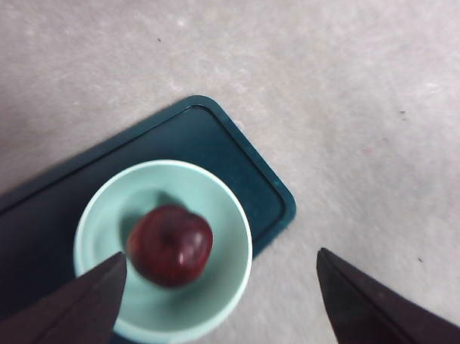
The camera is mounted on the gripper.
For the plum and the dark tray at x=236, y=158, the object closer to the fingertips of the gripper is the plum.
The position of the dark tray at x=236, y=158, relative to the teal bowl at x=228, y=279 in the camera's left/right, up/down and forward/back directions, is 0.4 in right, 3.8 in up and 3.6 in forward.
